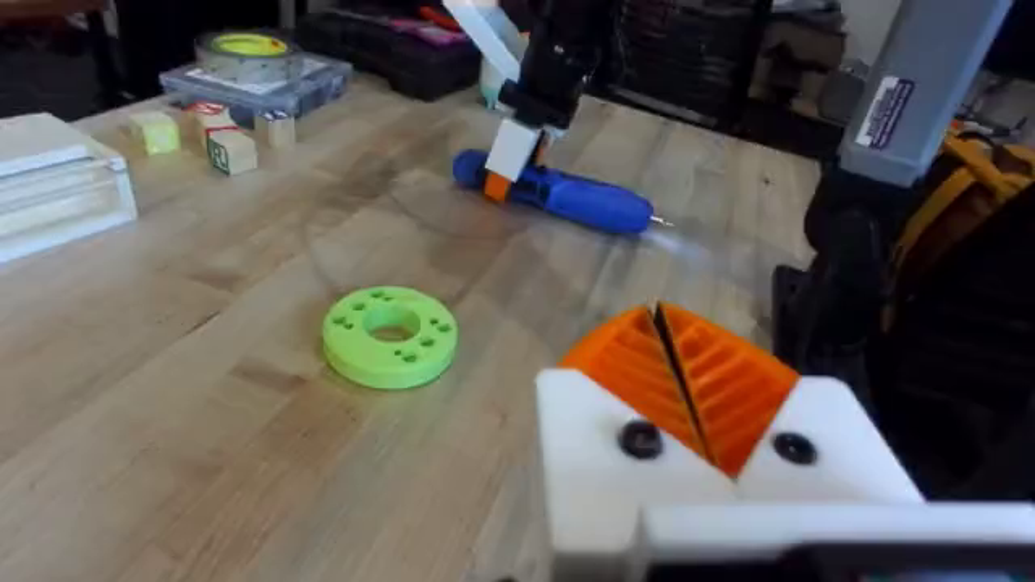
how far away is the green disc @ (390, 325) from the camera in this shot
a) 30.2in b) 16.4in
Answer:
b
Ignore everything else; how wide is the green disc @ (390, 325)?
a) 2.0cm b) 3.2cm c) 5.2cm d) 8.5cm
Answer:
d
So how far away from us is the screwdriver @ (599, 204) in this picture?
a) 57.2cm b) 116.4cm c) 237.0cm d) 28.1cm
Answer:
a
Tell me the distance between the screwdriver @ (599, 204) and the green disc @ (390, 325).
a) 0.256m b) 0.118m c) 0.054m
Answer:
a
